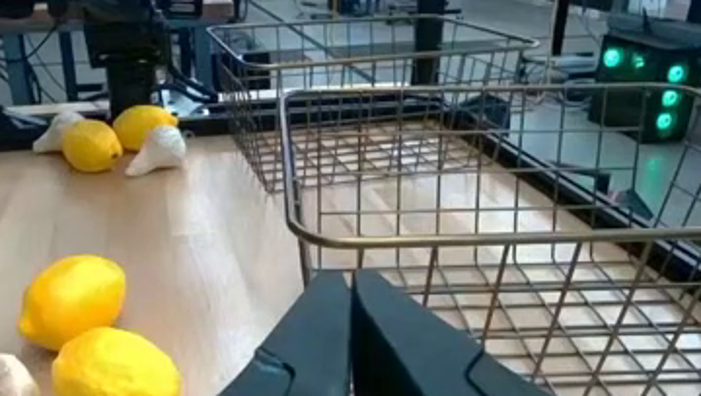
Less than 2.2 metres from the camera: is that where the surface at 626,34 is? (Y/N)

N

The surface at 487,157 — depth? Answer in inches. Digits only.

26.3

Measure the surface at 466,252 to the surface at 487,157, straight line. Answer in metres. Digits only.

0.215

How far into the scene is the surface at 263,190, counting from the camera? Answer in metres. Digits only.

0.582

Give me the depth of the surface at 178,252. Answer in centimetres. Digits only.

46.6

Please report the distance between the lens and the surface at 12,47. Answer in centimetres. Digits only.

195.2

